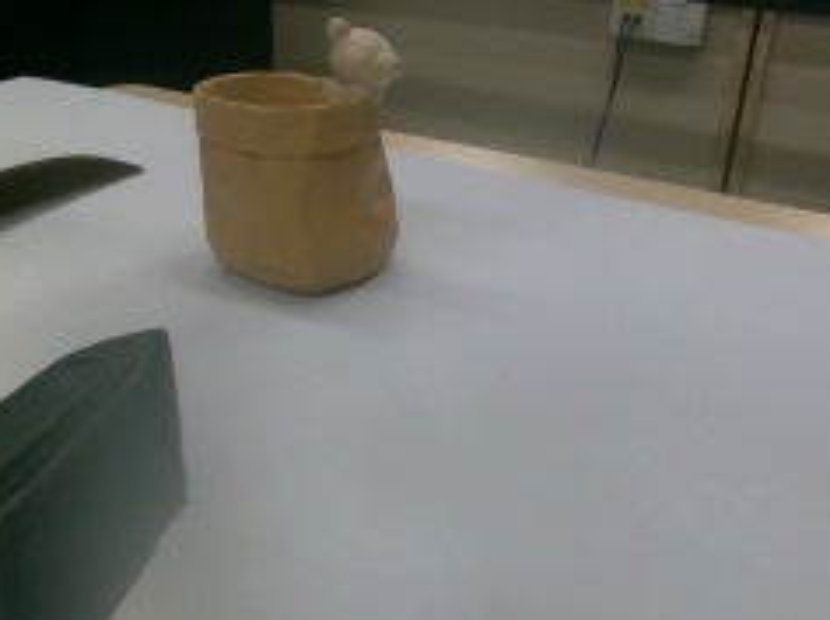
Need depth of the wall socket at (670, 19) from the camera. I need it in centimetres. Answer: 134.7 centimetres.
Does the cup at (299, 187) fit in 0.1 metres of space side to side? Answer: Yes.
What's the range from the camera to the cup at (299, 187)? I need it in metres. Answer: 0.298 metres.
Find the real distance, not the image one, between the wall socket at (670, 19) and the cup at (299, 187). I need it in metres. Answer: 1.218 metres.
